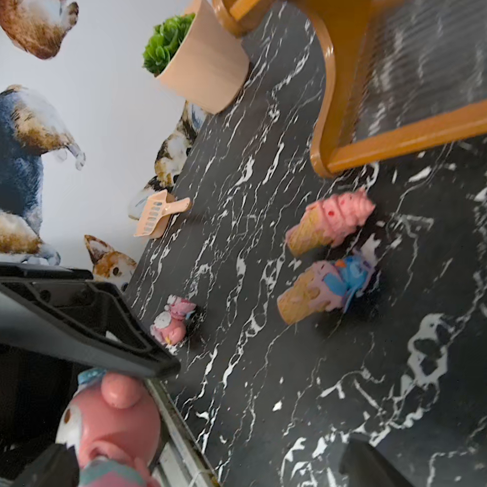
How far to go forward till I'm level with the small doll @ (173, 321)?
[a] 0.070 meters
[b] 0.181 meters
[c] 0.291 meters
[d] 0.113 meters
c
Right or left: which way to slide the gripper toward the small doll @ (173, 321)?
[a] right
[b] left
b
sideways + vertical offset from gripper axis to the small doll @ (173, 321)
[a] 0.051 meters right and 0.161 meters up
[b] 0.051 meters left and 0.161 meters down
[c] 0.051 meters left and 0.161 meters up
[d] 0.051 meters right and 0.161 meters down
b
